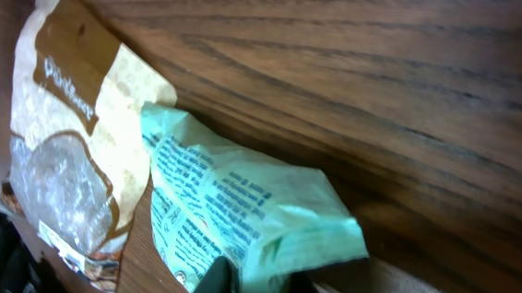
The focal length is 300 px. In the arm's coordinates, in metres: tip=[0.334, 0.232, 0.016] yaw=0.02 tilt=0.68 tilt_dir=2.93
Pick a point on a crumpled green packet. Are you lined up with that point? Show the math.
Crumpled green packet: at (239, 203)
Where the gripper would land if it went straight down: (306, 240)
Gap right in the image ~ -0.006 m
Gap up in the image ~ 0.024 m
Image right, in the arm's axes = (cos(yaw), sin(yaw)) = (cos(0.02), sin(0.02)) = (1.000, 0.020)
Image up, in the arm's axes = (-sin(yaw), cos(yaw)) = (-0.020, 1.000)
Move = gap right * image right + gap up * image up = -0.006 * (1.000, 0.020) + 0.024 * (-0.020, 1.000) = (-0.006, 0.024) m
Goal = tip + move = (0.334, 0.232) + (-0.006, 0.024) = (0.328, 0.256) m
Length of the move = sqrt((-0.006)**2 + 0.024**2) = 0.025 m
Lined up (within 0.02 m)? 0.025 >= 0.02, so no
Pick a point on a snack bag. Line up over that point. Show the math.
Snack bag: at (64, 146)
Where the gripper would land if it went straight down: (306, 240)
Gap right in the image ~ -0.178 m
Gap up in the image ~ 0.016 m
Image right, in the arm's axes = (cos(yaw), sin(yaw)) = (cos(0.02), sin(0.02)) = (1.000, 0.020)
Image up, in the arm's axes = (-sin(yaw), cos(yaw)) = (-0.020, 1.000)
Move = gap right * image right + gap up * image up = -0.178 * (1.000, 0.020) + 0.016 * (-0.020, 1.000) = (-0.178, 0.012) m
Goal = tip + move = (0.334, 0.232) + (-0.178, 0.012) = (0.156, 0.244) m
Length of the move = sqrt((-0.178)**2 + 0.012**2) = 0.178 m
Lined up to begin with (within 0.02 m)? 0.178 >= 0.02, so no
